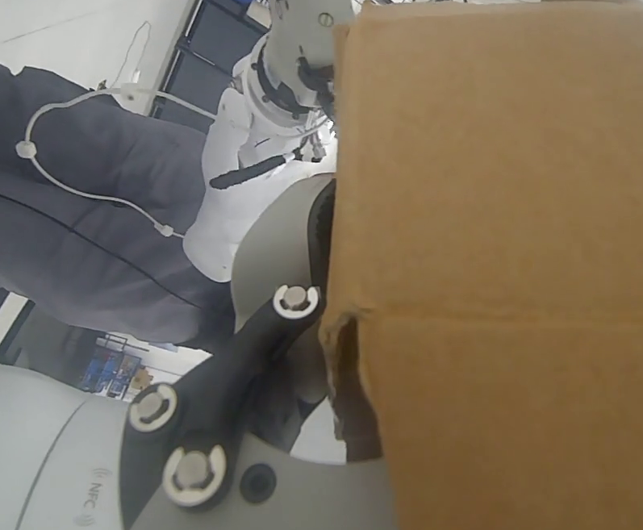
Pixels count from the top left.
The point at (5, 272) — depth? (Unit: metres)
0.663 m
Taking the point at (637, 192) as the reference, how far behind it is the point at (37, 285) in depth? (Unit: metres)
0.612 m
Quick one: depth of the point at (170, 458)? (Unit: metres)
0.068 m
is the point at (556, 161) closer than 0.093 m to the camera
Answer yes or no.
Yes
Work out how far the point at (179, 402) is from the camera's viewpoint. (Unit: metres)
0.075 m
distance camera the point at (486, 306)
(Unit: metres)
0.061 m
